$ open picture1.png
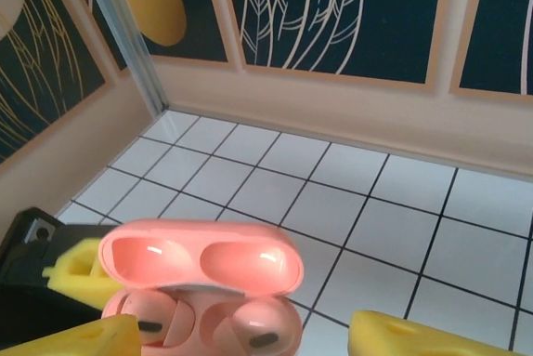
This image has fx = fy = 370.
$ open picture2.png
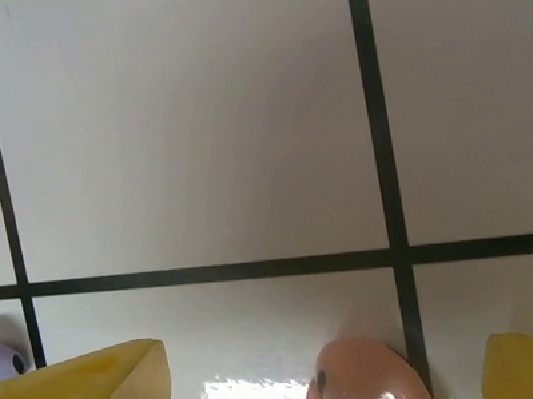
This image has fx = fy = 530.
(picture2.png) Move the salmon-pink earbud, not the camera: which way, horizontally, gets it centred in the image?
Left

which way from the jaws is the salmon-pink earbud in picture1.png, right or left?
Left

